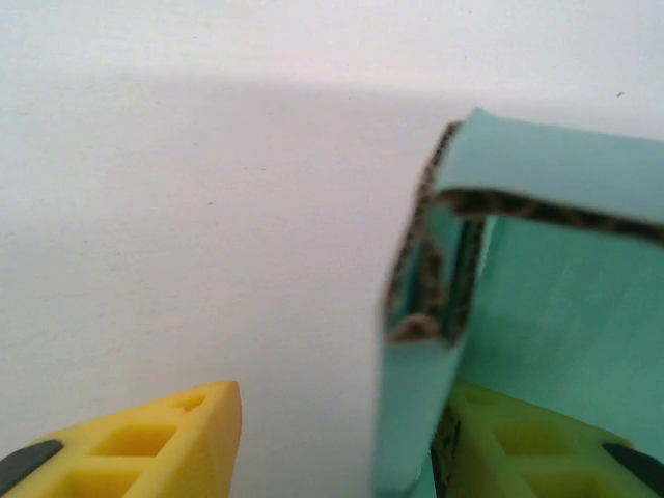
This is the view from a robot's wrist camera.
Please report the distance between the lens and pixel (198, 305). In cm, please. Round it. Don't use digits.
Answer:
twelve centimetres
Along the viewing direction, how far away is pixel (328, 111) in cm? Round it. Don't use digits.
Answer:
fifteen centimetres
which one closer to camera, pixel (476, 62) or pixel (324, 308)?
Answer:
pixel (324, 308)
Where along the depth axis is pixel (566, 427), counting from the camera in cm? Round it. Don't use digits.
Answer:
seven centimetres
How far is pixel (120, 109) from me, looking through this camera in cm? Round it. Don't use digits.
Answer:
thirteen centimetres
Tell me the distance between the camera and pixel (48, 267). In cm, please. Round it. Don't use digits.
Answer:
eleven centimetres
distance from pixel (328, 111) to pixel (566, 427) in cm? Round it. Don't use digits.
Answer:
twelve centimetres
